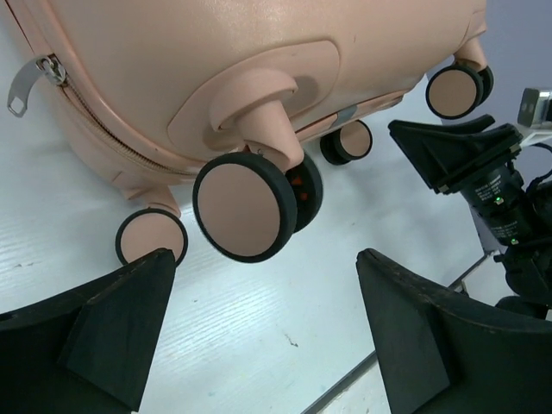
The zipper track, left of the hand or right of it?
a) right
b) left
b
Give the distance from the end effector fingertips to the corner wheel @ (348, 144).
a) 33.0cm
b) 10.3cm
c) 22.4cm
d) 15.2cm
a
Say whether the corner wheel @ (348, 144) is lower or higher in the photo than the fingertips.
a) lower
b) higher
b
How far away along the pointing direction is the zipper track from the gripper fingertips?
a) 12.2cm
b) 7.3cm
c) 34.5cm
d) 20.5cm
b
